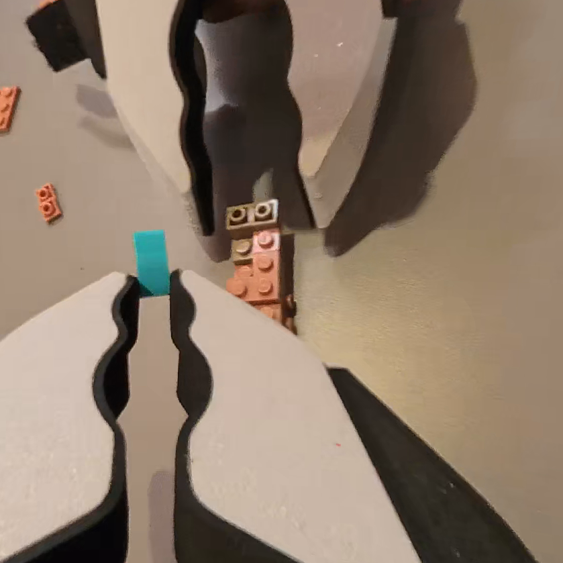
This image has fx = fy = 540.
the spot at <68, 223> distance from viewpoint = 8.3 inches
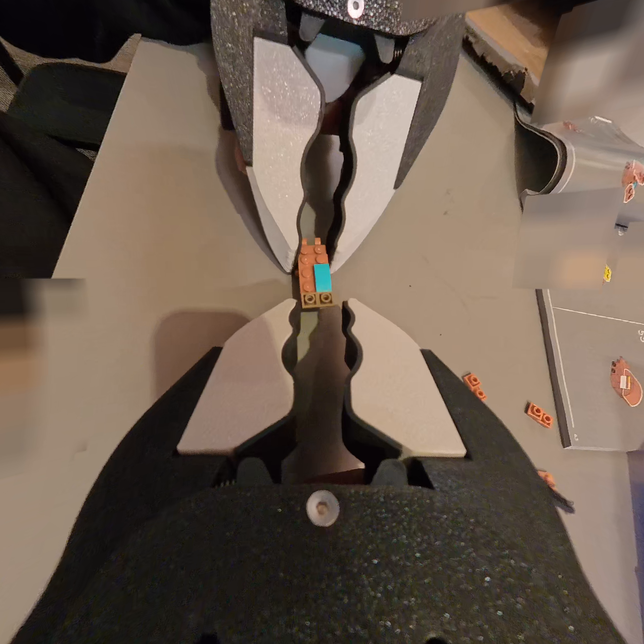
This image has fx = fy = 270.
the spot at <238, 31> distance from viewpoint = 3.7 inches
